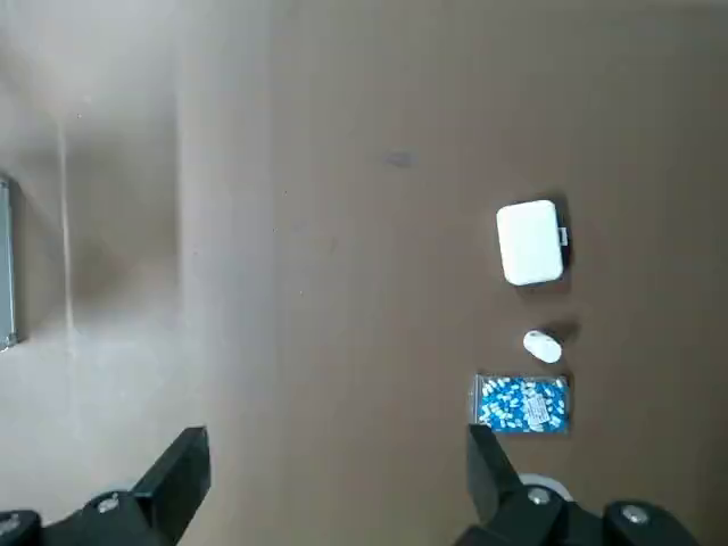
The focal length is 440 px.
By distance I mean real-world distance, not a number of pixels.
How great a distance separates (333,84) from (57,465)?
2.249 feet

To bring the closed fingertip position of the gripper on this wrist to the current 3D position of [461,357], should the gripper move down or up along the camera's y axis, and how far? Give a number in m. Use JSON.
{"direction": "down", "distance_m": 0.065}

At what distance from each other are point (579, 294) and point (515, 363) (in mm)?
134

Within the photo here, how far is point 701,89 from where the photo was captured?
0.60m

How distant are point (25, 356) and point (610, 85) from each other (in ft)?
2.98

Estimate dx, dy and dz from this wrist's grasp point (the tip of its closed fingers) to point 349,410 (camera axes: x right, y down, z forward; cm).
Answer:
(-1.4, 14.3, 48.6)

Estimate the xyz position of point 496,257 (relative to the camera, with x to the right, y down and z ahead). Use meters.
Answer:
(0.184, -0.024, 0.620)

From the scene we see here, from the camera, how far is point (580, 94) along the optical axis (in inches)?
23.51

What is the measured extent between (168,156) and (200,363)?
29.5cm

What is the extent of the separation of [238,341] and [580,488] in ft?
1.82

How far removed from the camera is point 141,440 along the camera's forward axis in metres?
0.65

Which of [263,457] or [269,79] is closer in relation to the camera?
[269,79]

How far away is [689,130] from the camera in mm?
602

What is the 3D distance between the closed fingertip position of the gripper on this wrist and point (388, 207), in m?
0.48

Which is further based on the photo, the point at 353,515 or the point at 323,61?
the point at 353,515

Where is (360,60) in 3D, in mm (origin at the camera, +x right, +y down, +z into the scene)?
(-7, -289, 592)

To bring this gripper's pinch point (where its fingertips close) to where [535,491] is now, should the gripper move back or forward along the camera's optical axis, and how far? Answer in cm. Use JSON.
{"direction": "back", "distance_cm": 5.9}

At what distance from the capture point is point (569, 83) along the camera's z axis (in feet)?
1.96

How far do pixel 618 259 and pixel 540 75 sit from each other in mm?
278

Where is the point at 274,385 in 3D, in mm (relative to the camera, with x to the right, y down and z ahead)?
(-132, 160, 638)

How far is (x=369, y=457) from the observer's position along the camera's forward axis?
0.65 metres

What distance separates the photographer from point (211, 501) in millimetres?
656

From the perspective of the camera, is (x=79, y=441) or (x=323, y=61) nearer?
(x=323, y=61)

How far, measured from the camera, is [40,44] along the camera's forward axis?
589mm

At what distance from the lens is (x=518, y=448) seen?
0.65 m
